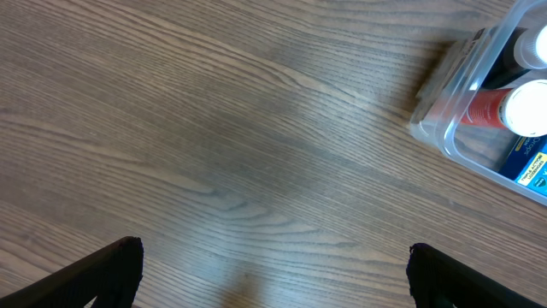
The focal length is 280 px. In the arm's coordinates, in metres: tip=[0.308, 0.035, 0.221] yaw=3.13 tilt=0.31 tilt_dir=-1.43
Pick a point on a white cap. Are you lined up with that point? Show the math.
White cap: at (531, 45)
Spot straight below the gripper: (283, 154)
Error right in the picture ≈ 0.171 m
Error up in the picture ≈ 0.096 m
Picture right, in the arm's axes = (cos(yaw), sin(yaw)) = (cos(3.13), sin(3.13)) = (-1.000, 0.012)
Picture up, in the arm's axes = (-sin(yaw), cos(yaw)) = (-0.012, -1.000)
Move = error right × picture right + error up × picture up = 0.171 × (-1.000, 0.012) + 0.096 × (-0.012, -1.000) = (-0.172, -0.094) m
Goal = tip + move = (0.308, 0.035) + (-0.172, -0.094) = (0.136, -0.059) m
Length of the move = √((-0.172)² + (-0.094)²) = 0.196 m
Lined up (within 0.02 m)? 0.196 ≥ 0.02, so no
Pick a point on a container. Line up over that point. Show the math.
Container: at (477, 145)
Spot straight below the gripper: (283, 154)
Error right in the picture ≈ 0.218 m
Error up in the picture ≈ 0.015 m
Picture right, in the arm's axes = (cos(yaw), sin(yaw)) = (cos(3.13), sin(3.13)) = (-1.000, 0.012)
Picture up, in the arm's axes = (-sin(yaw), cos(yaw)) = (-0.012, -1.000)
Move = error right × picture right + error up × picture up = 0.218 × (-1.000, 0.012) + 0.015 × (-0.012, -1.000) = (-0.218, -0.012) m
Goal = tip + move = (0.308, 0.035) + (-0.218, -0.012) = (0.090, 0.023) m
Length of the move = √((-0.218)² + (-0.012)²) = 0.218 m
Lined up before the move (within 0.02 m)? 0.218 ≥ 0.02, so no
